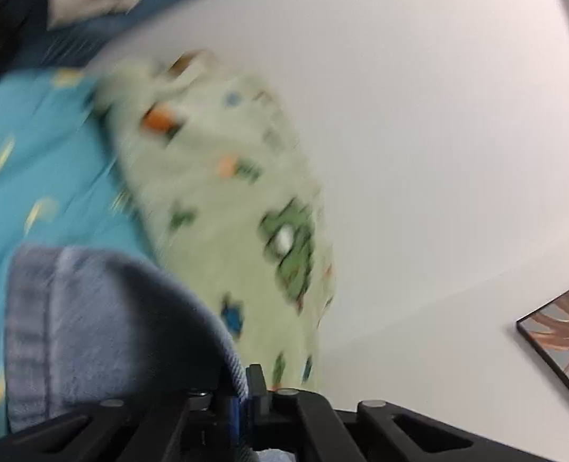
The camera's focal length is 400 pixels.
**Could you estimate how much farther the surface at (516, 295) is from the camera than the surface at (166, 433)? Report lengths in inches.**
44.0 inches.

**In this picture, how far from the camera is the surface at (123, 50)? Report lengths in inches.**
38.2 inches.

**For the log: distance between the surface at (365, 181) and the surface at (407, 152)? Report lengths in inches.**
6.5 inches.

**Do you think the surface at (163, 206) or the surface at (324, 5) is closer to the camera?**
The surface at (163, 206).

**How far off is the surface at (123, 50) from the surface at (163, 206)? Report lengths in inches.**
29.2 inches.

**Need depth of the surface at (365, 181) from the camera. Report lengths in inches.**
46.4 inches.

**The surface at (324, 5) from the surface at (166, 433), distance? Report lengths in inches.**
45.5 inches.

